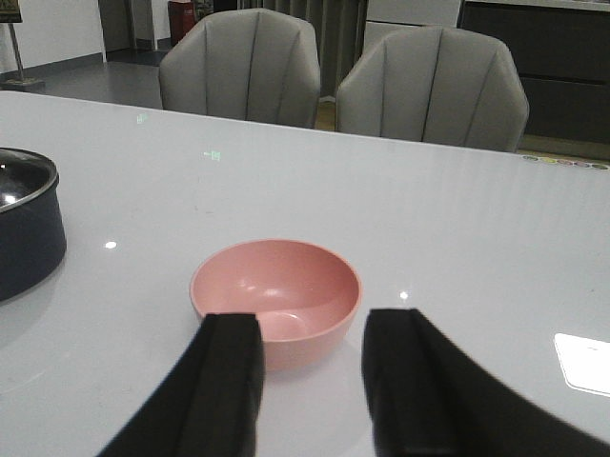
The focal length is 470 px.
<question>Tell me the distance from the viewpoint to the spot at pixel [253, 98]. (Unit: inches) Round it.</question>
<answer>56 inches</answer>
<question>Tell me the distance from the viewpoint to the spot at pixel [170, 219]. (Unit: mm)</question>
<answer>573 millimeters</answer>
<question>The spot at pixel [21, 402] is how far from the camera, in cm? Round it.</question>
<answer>33 centimeters</answer>
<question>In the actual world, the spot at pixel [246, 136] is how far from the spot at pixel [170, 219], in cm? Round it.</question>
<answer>33 centimeters</answer>
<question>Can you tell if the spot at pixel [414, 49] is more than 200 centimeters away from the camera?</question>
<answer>no</answer>
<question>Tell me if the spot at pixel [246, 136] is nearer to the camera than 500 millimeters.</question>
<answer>no</answer>
